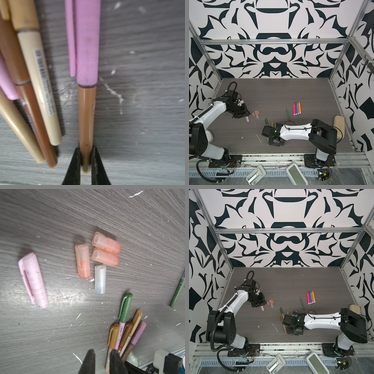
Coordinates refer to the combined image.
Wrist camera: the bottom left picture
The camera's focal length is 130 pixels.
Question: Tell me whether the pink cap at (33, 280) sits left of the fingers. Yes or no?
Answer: Yes.

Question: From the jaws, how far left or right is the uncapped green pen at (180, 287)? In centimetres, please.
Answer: right by 20.3

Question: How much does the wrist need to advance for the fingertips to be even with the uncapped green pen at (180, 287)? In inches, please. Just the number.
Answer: 8.7

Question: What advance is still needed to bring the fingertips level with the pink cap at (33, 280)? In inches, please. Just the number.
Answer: 2.2

